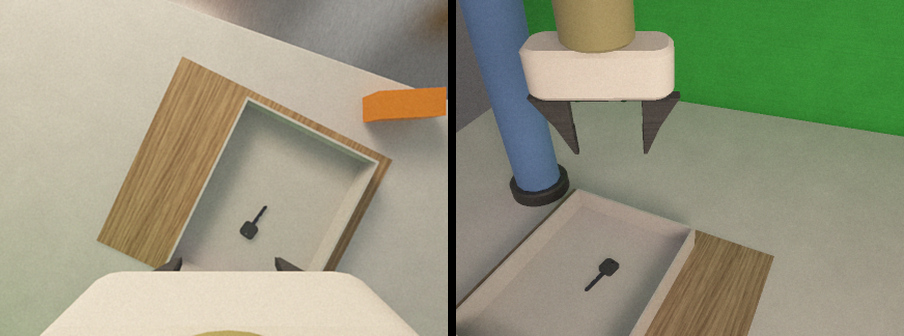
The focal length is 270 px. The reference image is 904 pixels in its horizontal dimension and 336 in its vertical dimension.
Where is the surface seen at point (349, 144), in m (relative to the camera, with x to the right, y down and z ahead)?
(0.178, -0.033, 0.380)

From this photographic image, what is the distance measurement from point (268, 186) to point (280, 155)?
0.151 feet

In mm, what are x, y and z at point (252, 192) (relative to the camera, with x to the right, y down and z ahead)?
(41, 34, 381)

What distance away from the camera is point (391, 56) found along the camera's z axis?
3.643 ft

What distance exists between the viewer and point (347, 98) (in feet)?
1.240

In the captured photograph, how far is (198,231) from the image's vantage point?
1.262 feet

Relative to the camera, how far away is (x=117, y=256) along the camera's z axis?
15.45 inches

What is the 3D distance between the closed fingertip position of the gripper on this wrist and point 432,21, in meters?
1.430

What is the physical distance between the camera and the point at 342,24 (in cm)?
110.4

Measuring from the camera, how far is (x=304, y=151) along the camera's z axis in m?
0.378

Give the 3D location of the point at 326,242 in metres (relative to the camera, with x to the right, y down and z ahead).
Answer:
(0.143, 0.102, 0.371)

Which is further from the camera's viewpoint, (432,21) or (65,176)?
(432,21)

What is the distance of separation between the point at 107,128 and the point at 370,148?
0.373 m

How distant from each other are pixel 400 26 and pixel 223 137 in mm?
1158

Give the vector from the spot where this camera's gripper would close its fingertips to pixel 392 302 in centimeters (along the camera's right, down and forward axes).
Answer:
(24.5, 14.1, 23.1)

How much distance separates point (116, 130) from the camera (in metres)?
0.382

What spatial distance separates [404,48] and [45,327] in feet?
4.708

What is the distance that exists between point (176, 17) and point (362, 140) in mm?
314

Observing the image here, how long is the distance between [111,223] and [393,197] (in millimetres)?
408

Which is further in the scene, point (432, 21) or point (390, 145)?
point (432, 21)

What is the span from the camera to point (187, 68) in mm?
375

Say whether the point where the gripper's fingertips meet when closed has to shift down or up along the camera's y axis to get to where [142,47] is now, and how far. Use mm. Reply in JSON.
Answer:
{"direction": "up", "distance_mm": 226}

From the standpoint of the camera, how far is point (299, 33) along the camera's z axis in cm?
110.7

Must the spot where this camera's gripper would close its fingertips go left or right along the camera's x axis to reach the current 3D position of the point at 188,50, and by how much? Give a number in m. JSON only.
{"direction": "left", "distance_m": 0.053}
